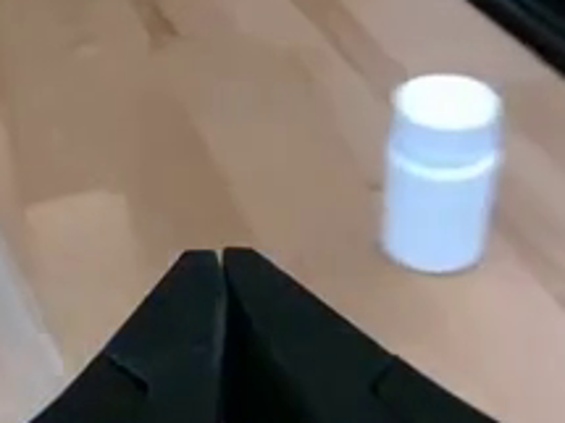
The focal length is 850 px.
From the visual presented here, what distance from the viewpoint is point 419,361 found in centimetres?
32.5

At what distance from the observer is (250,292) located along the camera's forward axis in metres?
0.092

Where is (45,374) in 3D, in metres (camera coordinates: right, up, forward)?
(-0.089, -0.061, 0.313)

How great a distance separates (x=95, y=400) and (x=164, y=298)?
2.4 cm

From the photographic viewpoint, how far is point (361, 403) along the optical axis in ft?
0.229

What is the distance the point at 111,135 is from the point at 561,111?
0.222 metres

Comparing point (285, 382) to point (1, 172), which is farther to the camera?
point (1, 172)

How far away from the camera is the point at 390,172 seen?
1.121 feet

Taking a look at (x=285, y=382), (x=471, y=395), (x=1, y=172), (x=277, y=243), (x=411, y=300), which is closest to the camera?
(x=285, y=382)

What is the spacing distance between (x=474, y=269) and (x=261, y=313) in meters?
0.285

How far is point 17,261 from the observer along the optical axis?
1.191 feet

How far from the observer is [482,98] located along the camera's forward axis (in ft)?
1.071

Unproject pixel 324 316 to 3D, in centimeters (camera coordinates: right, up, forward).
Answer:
(0.4, -1.0, 8.7)

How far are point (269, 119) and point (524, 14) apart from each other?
0.558 ft

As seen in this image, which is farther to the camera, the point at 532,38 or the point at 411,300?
the point at 532,38

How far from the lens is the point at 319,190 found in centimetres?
39.9

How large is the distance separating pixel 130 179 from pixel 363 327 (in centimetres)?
13.6

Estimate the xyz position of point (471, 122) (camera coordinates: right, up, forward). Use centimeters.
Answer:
(6.5, 3.2, 31.7)

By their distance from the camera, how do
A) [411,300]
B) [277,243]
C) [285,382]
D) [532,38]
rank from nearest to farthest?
1. [285,382]
2. [411,300]
3. [277,243]
4. [532,38]

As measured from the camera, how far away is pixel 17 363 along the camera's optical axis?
318 millimetres

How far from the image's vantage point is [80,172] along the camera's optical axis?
0.410 meters
